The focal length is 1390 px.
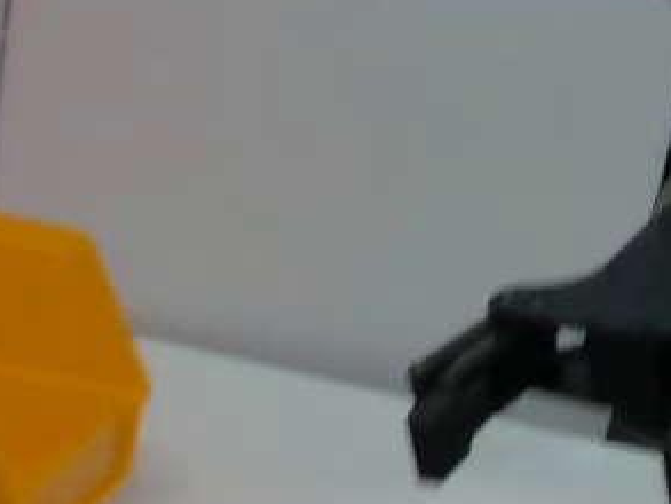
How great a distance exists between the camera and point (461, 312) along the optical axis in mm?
838

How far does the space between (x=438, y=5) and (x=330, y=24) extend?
6.4 centimetres

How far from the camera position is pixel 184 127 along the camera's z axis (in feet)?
2.758

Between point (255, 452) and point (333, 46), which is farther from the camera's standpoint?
point (333, 46)

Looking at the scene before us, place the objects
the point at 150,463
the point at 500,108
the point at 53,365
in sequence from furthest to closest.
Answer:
1. the point at 500,108
2. the point at 150,463
3. the point at 53,365

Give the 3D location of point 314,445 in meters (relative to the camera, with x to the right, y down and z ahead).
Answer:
(-0.011, 0.099, 0.713)

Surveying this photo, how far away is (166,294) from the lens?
863 millimetres

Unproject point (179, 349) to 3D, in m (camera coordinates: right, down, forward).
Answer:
(-0.093, 0.058, 0.836)

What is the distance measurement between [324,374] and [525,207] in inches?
6.38

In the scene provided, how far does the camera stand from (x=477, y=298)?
835 millimetres

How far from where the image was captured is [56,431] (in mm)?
556

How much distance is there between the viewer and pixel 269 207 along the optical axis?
843 millimetres

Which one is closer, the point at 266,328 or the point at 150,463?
the point at 150,463

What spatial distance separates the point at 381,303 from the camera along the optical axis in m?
0.844

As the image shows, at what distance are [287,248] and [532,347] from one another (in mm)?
437

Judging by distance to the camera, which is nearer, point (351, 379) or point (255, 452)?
point (255, 452)

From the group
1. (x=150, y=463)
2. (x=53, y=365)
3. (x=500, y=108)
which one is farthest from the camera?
(x=500, y=108)

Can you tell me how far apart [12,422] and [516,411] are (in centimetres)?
37.4

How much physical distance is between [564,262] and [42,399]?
369 mm

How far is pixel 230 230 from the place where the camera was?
2.785 ft

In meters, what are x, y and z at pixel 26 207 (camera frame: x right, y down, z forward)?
(-0.188, -0.027, 0.864)

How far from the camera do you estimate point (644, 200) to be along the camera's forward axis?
0.811 meters

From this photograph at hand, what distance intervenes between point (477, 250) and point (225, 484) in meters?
0.255
